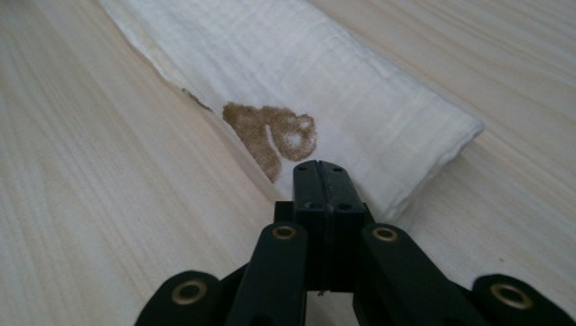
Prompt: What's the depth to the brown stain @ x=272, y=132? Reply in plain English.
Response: The brown stain @ x=272, y=132 has a depth from the camera of 118 millimeters.

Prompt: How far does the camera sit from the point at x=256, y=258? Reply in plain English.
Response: The z-distance from the camera to the point at x=256, y=258 is 61 millimeters.

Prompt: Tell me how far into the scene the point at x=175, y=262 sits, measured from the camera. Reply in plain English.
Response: In camera coordinates, the point at x=175, y=262 has a depth of 113 millimeters.

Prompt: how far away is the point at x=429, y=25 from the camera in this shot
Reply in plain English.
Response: The point at x=429, y=25 has a depth from the camera of 156 millimeters.

